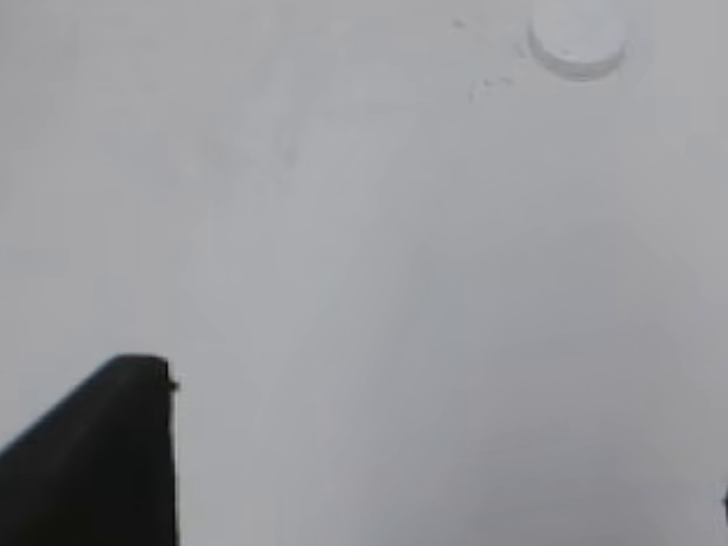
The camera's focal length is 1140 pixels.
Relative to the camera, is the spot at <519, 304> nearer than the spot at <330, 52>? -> Yes.
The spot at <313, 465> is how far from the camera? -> Approximately 37.4 centimetres.
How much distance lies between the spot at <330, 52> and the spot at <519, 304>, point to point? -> Approximately 13.8 centimetres.
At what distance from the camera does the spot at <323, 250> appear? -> Approximately 41.7 centimetres.
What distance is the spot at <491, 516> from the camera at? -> Approximately 36.5 centimetres.
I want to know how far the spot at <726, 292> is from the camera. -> Approximately 40.5 centimetres.
